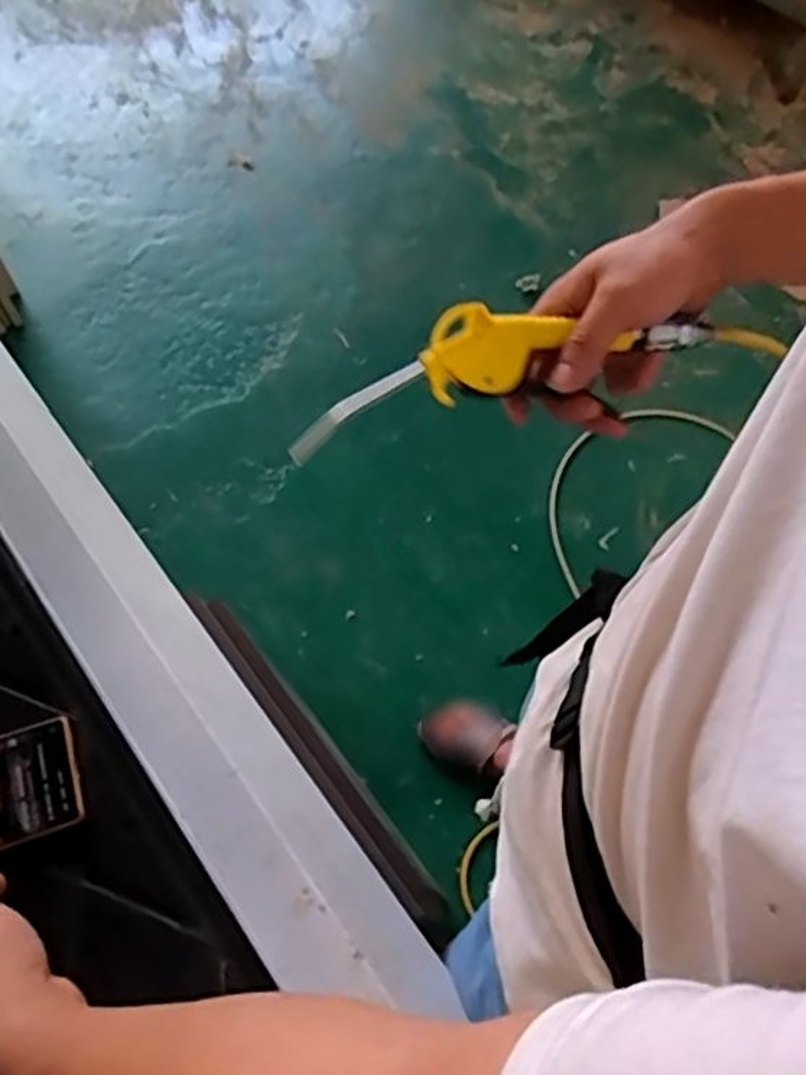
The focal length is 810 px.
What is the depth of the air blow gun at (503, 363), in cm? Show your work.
Edges: (287, 451), (708, 323)
Real span ≈ 26.8 cm
Span in pixels = √((708 − 287)² + (451 − 323)²) = 440 px
Distance = focal length × real span ÷ span in pixels = 810 × 26.8 ÷ 440 = 49.3 cm
